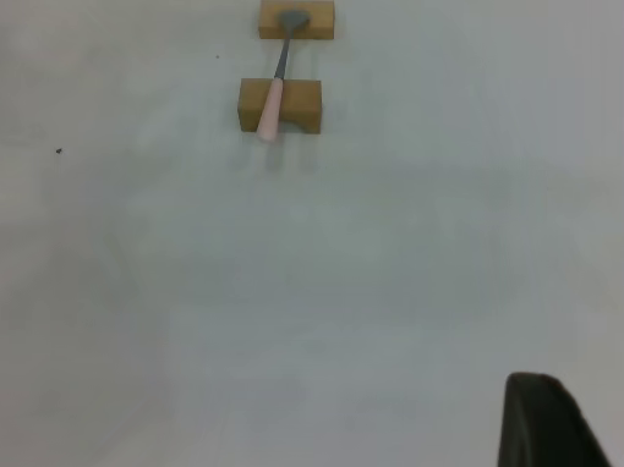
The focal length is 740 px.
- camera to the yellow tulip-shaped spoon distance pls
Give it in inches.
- I don't see a yellow tulip-shaped spoon.
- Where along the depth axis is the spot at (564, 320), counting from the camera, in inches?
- Close to 20.1 inches.
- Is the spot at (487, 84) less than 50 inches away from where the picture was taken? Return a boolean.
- True
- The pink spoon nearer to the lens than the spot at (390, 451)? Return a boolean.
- False
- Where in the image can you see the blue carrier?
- I'd need a view that shows the blue carrier, and this one doesn't.
